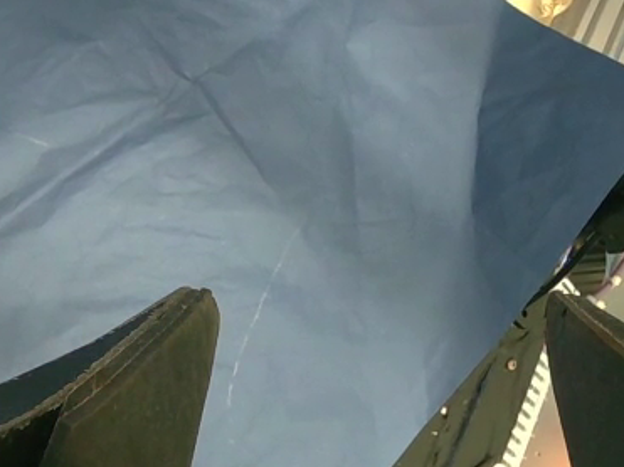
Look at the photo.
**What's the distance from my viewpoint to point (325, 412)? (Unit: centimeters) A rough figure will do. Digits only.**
42

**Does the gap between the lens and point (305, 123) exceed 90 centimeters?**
nope

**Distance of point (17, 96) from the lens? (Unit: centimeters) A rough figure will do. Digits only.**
35

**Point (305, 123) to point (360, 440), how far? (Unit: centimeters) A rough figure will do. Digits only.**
21

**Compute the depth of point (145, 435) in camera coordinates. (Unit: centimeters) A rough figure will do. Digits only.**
11

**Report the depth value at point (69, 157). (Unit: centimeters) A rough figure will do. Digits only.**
36

